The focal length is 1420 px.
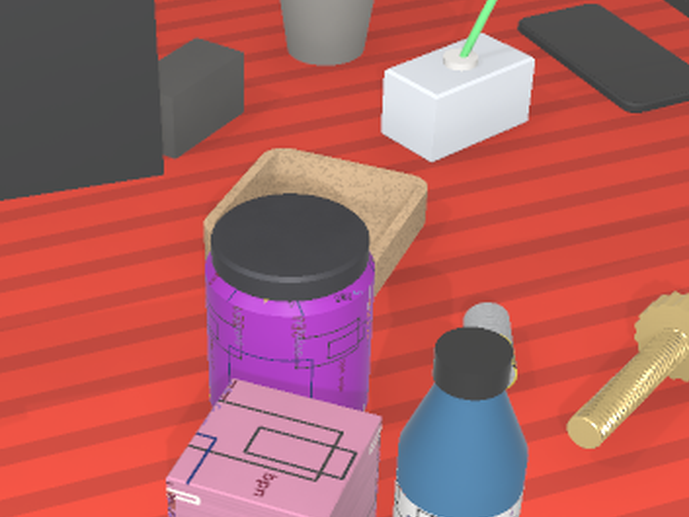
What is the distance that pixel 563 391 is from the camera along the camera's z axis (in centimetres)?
80.3

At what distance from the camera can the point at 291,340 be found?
27.93 inches

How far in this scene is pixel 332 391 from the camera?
73.7 cm

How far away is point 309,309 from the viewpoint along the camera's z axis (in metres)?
0.703

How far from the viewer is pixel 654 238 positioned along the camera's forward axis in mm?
931

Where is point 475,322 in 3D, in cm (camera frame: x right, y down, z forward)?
(7.3, 3.7, 81.4)

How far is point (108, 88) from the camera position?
669mm

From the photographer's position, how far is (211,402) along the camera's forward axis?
0.772 metres

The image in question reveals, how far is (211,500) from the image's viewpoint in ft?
2.055
